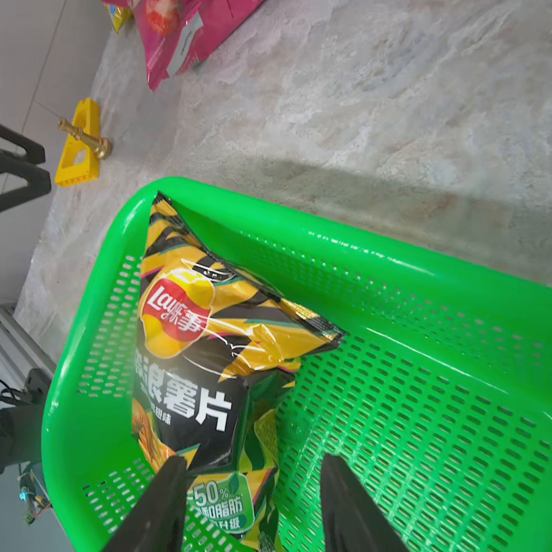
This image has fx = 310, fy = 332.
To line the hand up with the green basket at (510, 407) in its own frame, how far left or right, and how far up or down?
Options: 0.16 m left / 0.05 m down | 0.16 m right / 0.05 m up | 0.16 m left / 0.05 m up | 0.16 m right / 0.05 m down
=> 0.16 m right / 0.05 m down
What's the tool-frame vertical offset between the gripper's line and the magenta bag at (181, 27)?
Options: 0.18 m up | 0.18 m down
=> 0.18 m up
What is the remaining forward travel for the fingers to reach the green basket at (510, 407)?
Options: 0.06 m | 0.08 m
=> 0.08 m
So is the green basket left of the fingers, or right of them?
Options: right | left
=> right
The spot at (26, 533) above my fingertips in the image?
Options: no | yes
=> no
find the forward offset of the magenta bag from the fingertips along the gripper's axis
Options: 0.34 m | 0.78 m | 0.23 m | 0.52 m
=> 0.34 m
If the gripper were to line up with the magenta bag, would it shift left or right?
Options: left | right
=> left
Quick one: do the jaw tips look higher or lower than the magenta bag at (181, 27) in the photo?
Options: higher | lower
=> lower
